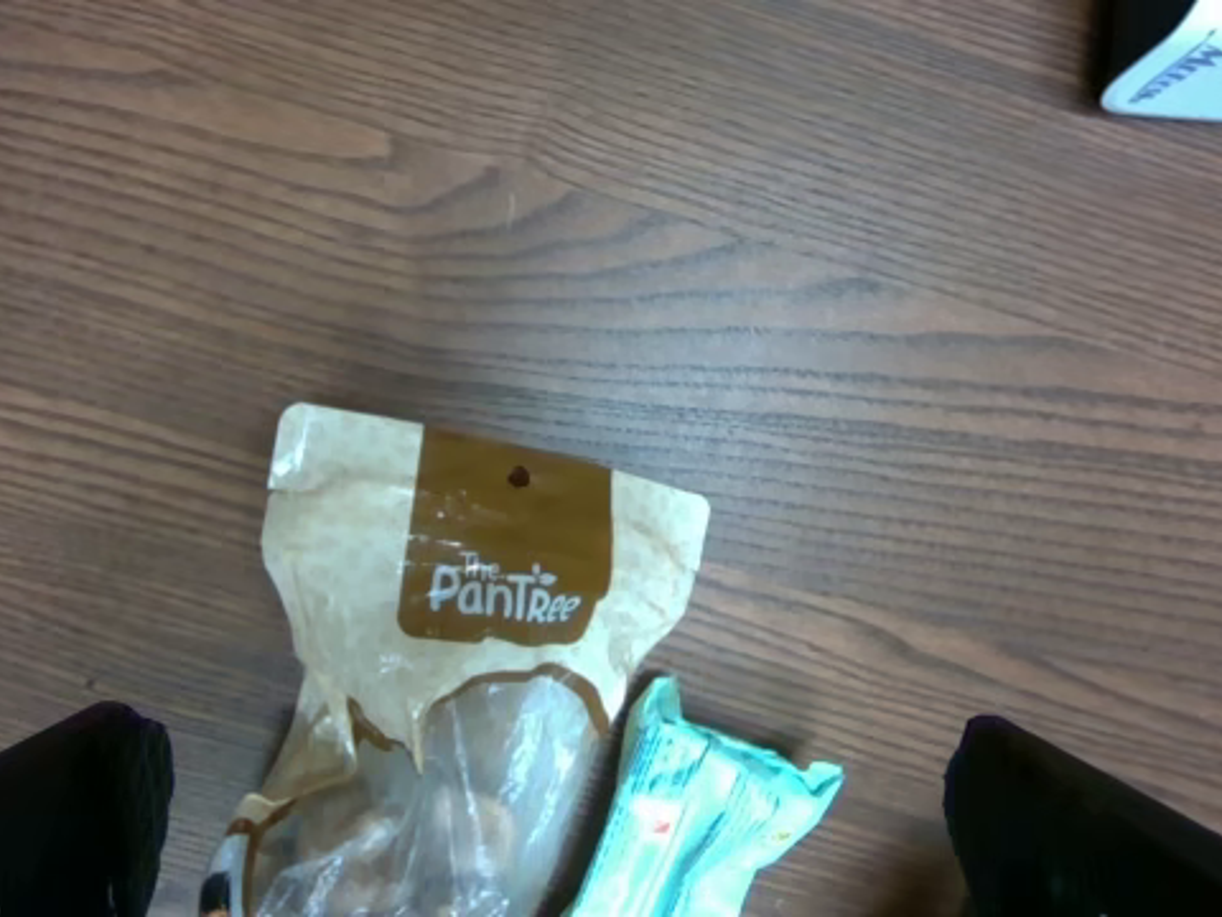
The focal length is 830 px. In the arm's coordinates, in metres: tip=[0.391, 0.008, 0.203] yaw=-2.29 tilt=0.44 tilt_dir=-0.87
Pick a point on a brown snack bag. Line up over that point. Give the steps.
Brown snack bag: pixel (482, 561)
Where the gripper would land: (508, 561)
Gap right in the picture: about -0.008 m
Gap up in the picture: about 0.000 m
Picture right, in the arm's axes = (cos(yaw), sin(yaw)) = (cos(-2.29), sin(-2.29)) = (-0.659, -0.752)
Picture up, in the arm's axes = (-sin(yaw), cos(yaw)) = (0.752, -0.659)
Move = gap right * picture right + gap up * picture up = -0.008 * (-0.659, -0.752) + 0.000 * (0.752, -0.659) = (0.005, 0.006) m
Goal = tip + move = (0.391, 0.008) + (0.005, 0.006) = (0.396, 0.014) m
Distance to move = sqrt(0.005^2 + 0.006^2) = 0.008 m
Lined up before moving (within 0.02 m)? 0.008 < 0.02, so yes
